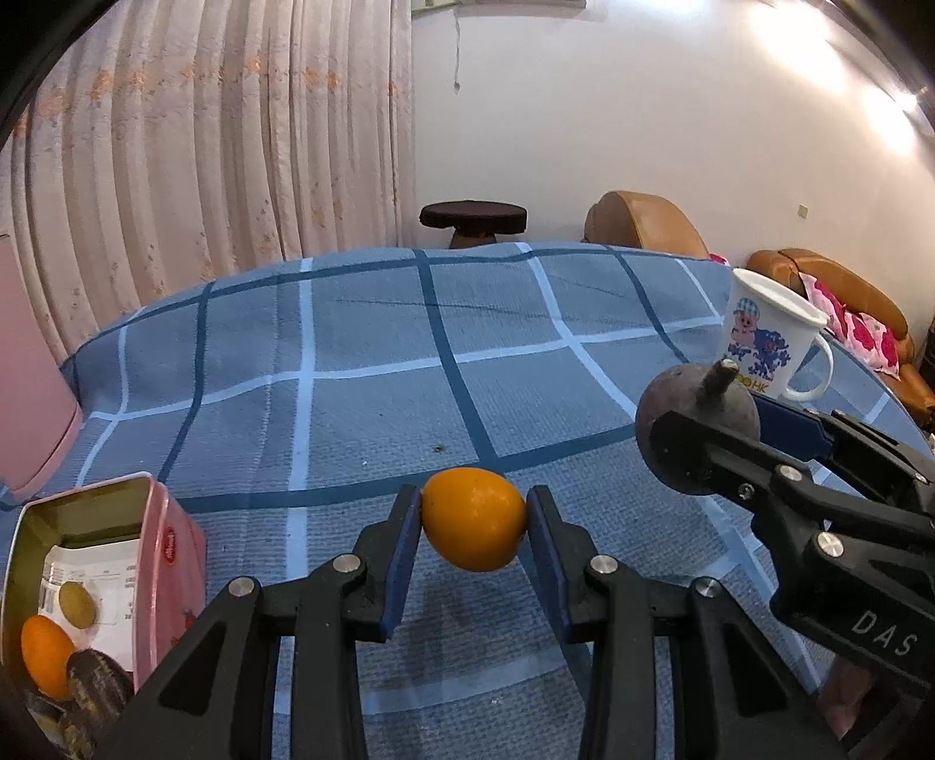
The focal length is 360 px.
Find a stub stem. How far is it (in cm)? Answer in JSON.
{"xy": [720, 378], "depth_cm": 8.9}
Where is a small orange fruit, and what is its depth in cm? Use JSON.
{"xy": [474, 518], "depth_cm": 10.7}
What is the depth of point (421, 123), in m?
1.864
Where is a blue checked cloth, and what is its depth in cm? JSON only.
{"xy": [374, 350], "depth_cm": 26.5}
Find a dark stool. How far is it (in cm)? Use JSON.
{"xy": [474, 218], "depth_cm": 174.7}
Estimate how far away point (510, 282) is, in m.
0.306
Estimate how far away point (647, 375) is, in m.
0.260
